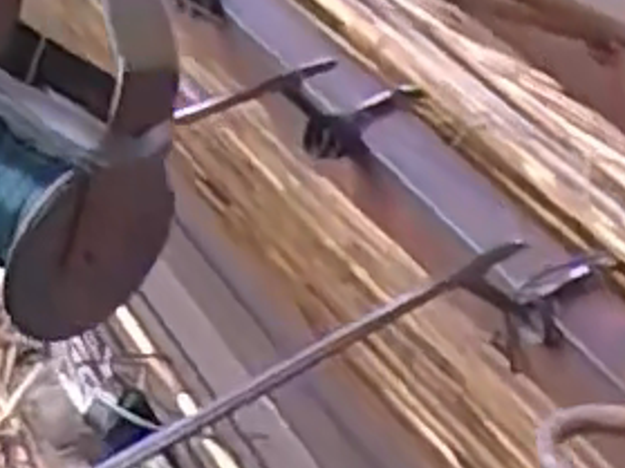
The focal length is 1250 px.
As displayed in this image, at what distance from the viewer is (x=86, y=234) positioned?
0.825ft

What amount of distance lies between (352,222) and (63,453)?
80.9 centimetres

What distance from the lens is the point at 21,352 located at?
6.003 feet

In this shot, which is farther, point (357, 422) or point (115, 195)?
point (357, 422)

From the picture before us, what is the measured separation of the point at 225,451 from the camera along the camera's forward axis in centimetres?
70.0

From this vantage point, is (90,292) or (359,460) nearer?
(90,292)

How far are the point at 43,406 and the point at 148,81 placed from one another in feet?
4.940

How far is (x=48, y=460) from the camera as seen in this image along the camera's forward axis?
65.58 inches

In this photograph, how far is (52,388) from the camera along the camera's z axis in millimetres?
1713

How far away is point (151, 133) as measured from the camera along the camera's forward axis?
9.56 inches

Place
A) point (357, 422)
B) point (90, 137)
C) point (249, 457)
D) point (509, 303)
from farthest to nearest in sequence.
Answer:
point (357, 422) → point (249, 457) → point (509, 303) → point (90, 137)

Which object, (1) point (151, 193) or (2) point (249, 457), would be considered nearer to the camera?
(1) point (151, 193)

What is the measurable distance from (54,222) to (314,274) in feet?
2.908

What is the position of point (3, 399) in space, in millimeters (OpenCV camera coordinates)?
(-424, 227, 1709)

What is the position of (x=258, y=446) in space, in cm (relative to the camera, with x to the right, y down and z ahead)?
(-3.0, 11.6, 68.9)

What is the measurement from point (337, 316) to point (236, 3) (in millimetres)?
403

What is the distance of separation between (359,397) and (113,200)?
0.952 m

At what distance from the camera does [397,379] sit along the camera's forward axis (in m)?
1.137

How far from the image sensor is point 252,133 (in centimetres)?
113.2

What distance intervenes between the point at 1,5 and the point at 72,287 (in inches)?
2.45

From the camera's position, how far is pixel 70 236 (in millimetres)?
252

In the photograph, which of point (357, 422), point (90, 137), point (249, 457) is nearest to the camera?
point (90, 137)

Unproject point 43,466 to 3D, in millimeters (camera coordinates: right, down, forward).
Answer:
(-357, 308, 1659)
